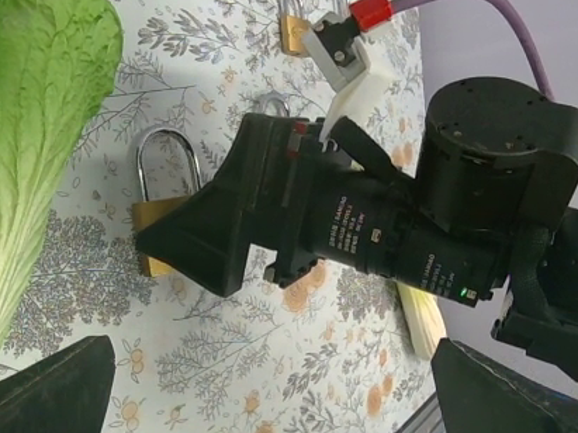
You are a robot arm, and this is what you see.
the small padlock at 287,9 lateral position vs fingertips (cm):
0.7 to the right
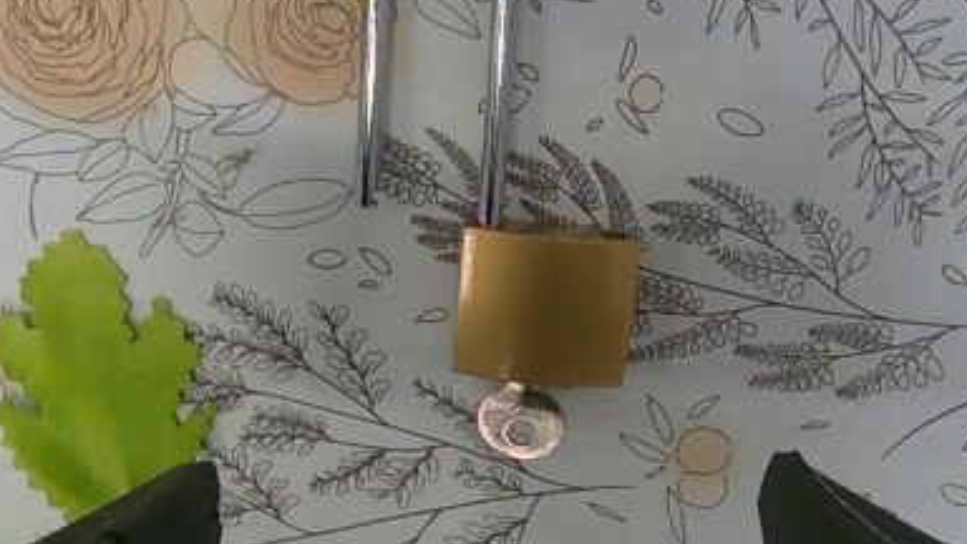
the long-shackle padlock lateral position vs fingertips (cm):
0.9 to the right
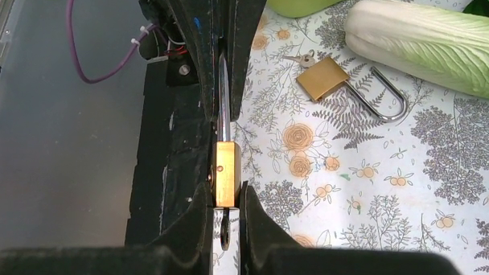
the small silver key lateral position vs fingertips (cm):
10.6 to the right
